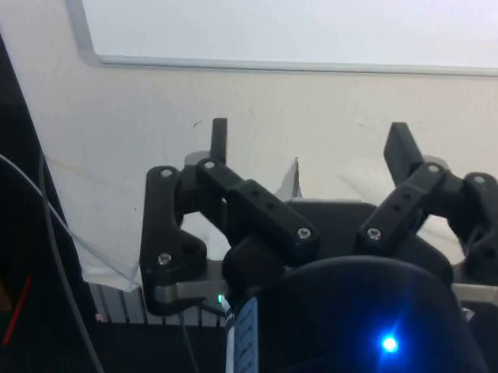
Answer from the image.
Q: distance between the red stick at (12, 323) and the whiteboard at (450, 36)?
102.7 cm.
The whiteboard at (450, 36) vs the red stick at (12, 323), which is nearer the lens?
The whiteboard.
